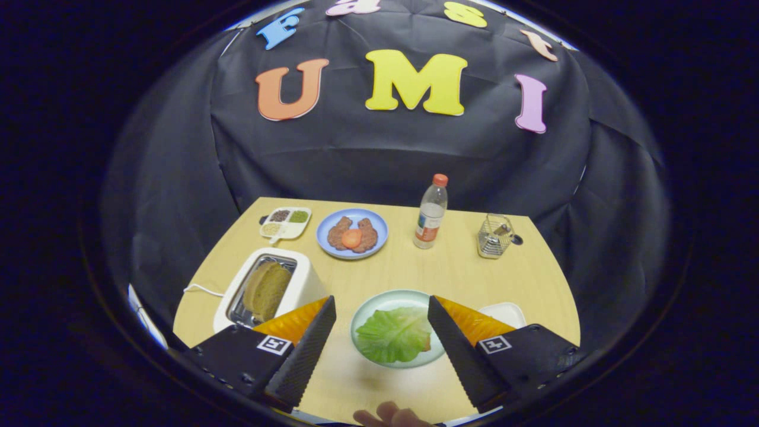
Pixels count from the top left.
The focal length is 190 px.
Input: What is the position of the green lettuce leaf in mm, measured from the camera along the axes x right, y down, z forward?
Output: [16, 244, 288]
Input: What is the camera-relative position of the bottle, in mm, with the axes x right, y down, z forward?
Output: [112, -27, 432]
